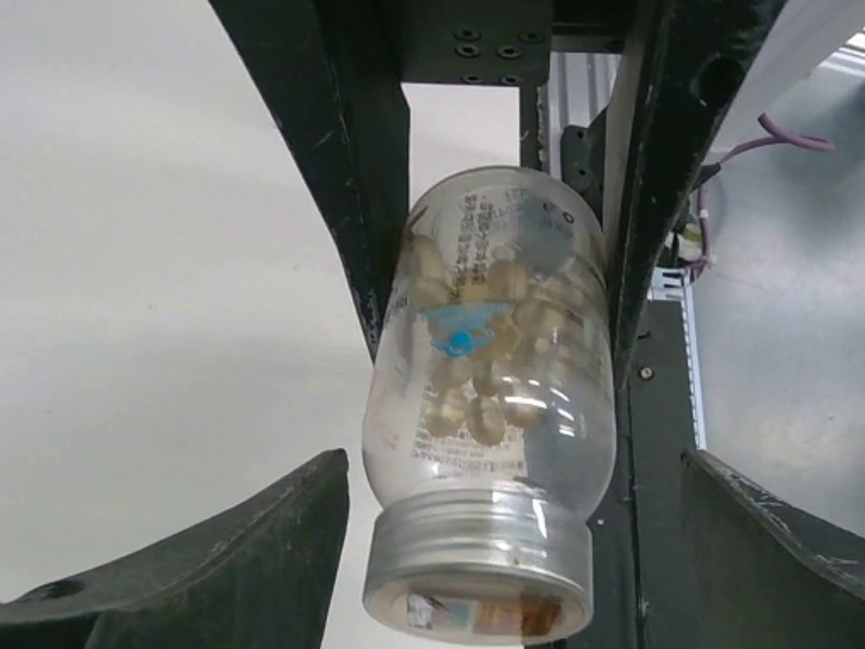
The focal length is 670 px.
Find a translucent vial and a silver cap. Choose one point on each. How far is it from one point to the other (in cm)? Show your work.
Translucent vial: pixel (491, 397), depth ≈ 11.8 cm
Silver cap: pixel (487, 566), depth ≈ 10.2 cm
Difference across the image ≈ 2.6 cm
Depth difference = 11.8 − 10.2 = 1.6 cm
Distance = √(difference across the image² + depth difference²) = √(2.6² + 1.6²) = 3.1 cm
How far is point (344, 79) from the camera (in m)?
0.123
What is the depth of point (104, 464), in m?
0.418
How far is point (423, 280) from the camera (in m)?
0.137
